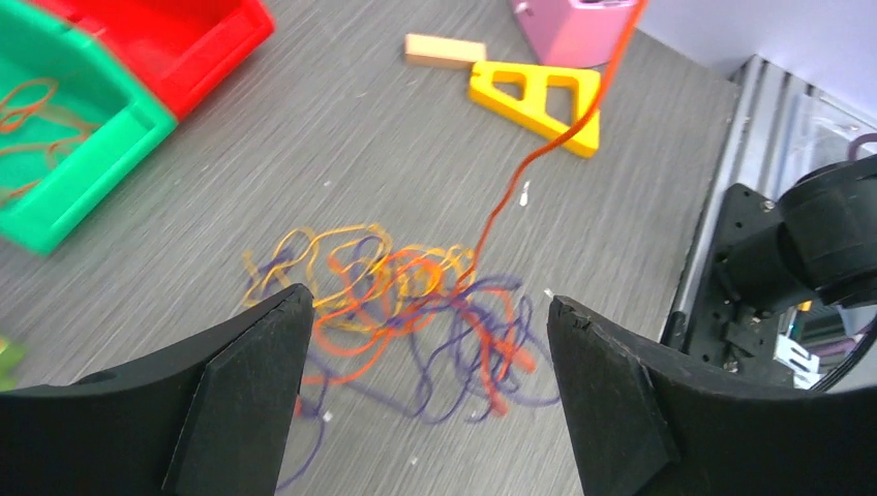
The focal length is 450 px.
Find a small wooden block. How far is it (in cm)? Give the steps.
Position in the image: (430, 51)
Opposite edges: (406, 48), (485, 58)
Apparent size = √((485 − 406)² + (58 − 48)²) = 80 px
Real size ≈ 7.5 cm
Distance from the camera = focal length × real size / apparent size = 450 × 7.5 / 80 = 42.2 cm
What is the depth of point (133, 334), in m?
0.284
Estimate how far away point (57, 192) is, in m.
0.270
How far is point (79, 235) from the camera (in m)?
0.301
